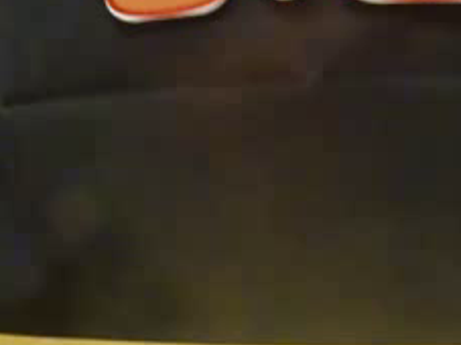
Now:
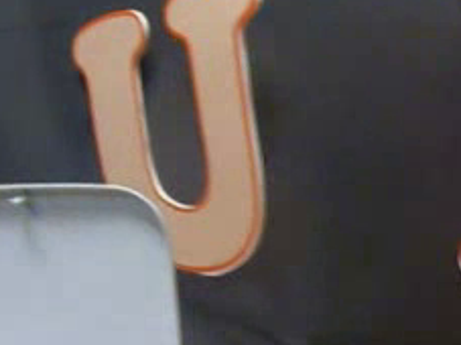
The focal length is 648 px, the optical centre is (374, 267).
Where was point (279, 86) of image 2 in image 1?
out of view
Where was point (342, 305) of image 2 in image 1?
[22, 71]
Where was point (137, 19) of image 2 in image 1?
out of view
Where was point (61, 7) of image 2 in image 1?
out of view
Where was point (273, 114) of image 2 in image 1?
out of view
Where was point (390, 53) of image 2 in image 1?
out of view
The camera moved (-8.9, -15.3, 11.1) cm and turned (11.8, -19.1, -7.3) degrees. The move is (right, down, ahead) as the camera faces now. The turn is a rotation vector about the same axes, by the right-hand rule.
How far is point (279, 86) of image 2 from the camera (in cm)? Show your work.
Match in image 1: out of view, so can't triangulate
Depth by eye ~ 51.5 cm
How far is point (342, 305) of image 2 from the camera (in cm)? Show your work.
Match in image 1: (22, 71)
Lens distortion: too large to triangulate
Depth by eye ~ 52.1 cm
